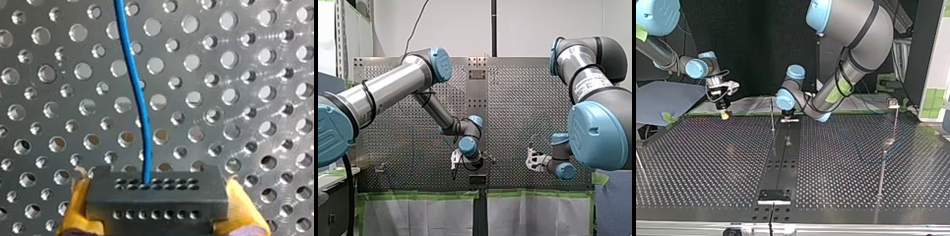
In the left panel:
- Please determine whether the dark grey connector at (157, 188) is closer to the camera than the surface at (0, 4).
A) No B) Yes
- B
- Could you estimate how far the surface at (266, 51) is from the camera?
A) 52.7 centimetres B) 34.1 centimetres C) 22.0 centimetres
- C
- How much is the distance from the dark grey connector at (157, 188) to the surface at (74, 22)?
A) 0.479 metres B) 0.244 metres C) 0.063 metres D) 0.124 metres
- D
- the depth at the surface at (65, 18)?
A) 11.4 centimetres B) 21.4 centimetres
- B
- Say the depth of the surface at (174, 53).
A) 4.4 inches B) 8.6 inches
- B
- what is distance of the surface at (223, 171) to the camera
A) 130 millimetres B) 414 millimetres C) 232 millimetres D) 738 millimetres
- C
